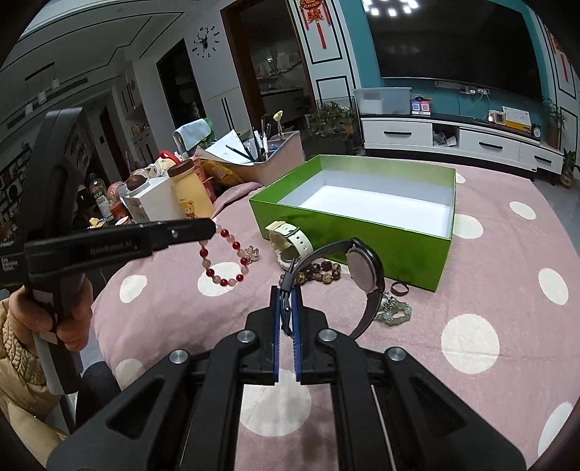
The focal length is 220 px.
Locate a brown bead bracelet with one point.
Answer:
(323, 272)

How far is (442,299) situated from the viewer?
7.70 inches

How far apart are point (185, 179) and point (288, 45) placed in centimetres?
420.1

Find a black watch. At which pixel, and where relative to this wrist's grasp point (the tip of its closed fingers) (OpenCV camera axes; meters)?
[363, 270], offset (0.048, -0.014, 0.007)

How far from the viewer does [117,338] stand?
239 millimetres

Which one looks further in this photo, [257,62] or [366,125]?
[257,62]

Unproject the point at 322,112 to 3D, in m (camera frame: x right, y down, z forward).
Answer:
(0.322, -1.133, 1.813)

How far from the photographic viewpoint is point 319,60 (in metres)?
1.657

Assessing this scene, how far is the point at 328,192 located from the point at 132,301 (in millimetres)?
430

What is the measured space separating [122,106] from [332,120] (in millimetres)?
4040

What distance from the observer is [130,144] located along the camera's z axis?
11.045 ft

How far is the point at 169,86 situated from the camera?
287.6 centimetres

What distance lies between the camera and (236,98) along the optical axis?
7.856ft

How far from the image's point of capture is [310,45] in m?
1.577

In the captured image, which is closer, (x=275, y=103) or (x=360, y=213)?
(x=360, y=213)

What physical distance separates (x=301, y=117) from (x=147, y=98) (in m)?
2.742

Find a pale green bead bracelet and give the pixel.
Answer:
[395, 312]

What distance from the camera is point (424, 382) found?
4.6 centimetres

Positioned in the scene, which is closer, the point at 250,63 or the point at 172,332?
the point at 172,332

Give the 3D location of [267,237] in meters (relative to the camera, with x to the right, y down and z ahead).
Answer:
(-0.031, 0.004, 0.361)

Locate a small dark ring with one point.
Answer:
[400,289]
